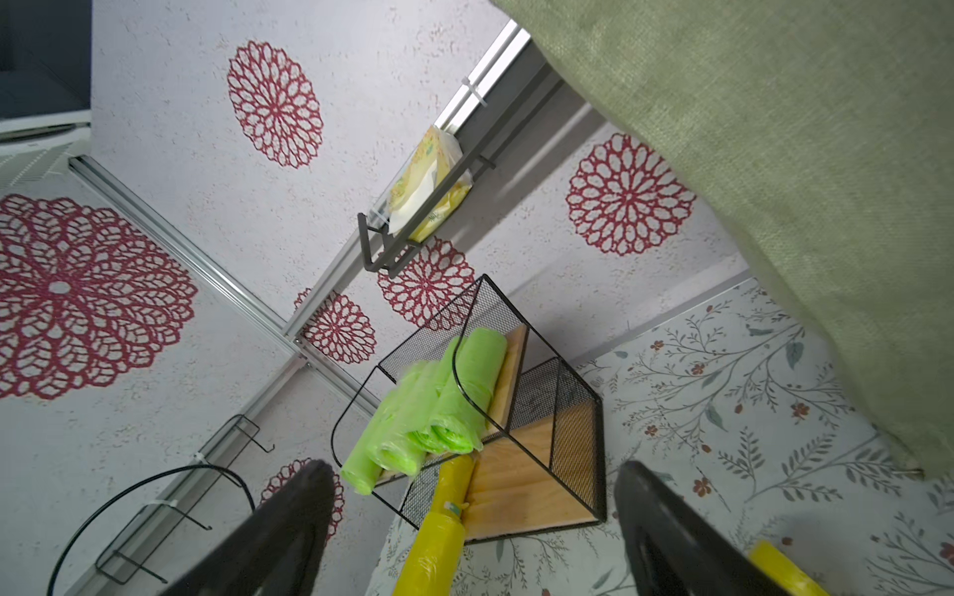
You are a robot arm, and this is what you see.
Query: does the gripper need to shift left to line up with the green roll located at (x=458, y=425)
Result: yes
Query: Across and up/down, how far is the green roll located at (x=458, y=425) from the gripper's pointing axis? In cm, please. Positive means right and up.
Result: (-1.6, -17.2)
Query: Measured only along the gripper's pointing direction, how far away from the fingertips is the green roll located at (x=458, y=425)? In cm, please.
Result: 18.0
